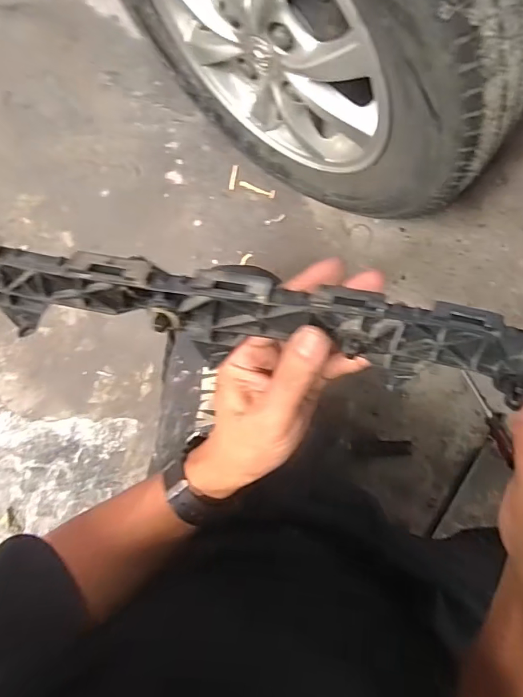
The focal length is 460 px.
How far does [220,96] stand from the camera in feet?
2.37

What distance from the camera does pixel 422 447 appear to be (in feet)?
2.56

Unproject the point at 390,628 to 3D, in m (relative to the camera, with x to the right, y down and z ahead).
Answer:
(0.131, 0.274, 0.456)

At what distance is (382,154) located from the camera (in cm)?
55.2

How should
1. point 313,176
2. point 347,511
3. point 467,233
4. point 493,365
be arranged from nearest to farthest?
1. point 493,365
2. point 347,511
3. point 313,176
4. point 467,233

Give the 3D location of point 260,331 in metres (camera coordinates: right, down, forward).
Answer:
(0.001, -0.011, 0.253)

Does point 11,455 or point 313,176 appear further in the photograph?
point 11,455

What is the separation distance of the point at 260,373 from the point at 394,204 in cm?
44.1

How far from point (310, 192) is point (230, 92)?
0.657 feet

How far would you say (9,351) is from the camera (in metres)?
0.84

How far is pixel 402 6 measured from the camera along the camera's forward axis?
341mm

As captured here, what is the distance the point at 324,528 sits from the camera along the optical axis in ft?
1.61

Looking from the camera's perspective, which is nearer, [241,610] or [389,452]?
[241,610]

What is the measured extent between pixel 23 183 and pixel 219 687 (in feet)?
2.79

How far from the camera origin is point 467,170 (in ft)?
1.58

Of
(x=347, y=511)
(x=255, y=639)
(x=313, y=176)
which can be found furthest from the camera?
(x=313, y=176)

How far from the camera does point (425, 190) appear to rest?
0.54 meters

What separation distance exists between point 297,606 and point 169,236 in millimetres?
632

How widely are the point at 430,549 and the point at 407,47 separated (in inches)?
18.99

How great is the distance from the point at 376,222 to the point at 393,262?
0.08 m

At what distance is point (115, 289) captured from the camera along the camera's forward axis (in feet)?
0.79

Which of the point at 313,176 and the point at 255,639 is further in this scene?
the point at 313,176

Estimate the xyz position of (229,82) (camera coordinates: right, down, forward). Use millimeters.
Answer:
(-45, -421, 698)
